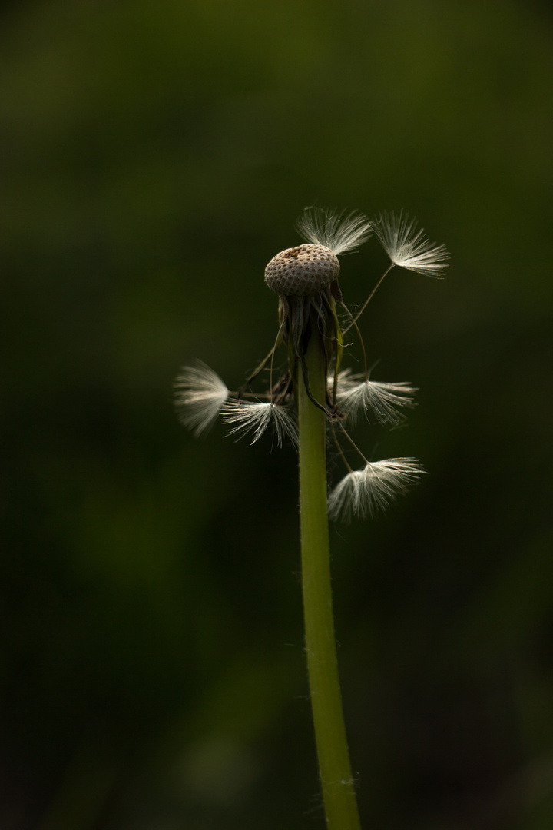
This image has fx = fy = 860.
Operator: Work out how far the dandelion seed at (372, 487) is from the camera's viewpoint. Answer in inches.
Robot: 3.9 in.
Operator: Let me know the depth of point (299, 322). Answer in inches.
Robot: 3.2 in.
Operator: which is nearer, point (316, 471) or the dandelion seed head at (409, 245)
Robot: Point (316, 471).
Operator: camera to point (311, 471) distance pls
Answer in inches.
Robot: 3.2 in.
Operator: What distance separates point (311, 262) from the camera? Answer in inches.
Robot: 3.1 in.
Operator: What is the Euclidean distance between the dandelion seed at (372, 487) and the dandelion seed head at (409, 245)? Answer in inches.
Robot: 1.3 in.
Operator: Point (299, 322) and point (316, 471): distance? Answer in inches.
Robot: 0.6 in.
